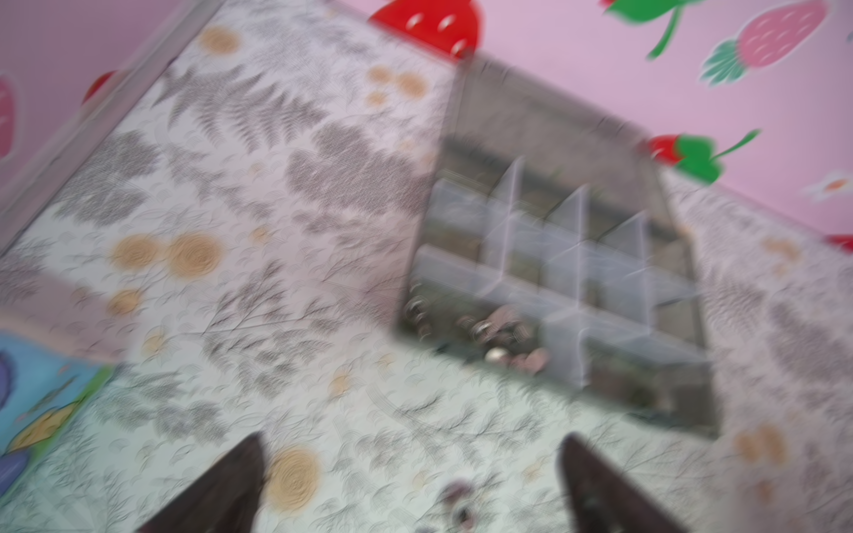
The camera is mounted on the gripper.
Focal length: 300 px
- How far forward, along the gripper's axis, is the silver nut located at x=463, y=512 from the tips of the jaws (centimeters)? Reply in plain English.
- 7.0 centimeters.
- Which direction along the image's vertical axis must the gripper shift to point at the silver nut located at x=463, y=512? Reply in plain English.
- Down, in its own frame.
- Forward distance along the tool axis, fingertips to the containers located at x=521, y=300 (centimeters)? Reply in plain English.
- Around 16.9 centimeters forward.
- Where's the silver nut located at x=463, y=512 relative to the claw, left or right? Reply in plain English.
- Right.
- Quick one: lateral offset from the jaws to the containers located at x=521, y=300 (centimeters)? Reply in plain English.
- It's 9.9 centimeters to the right.
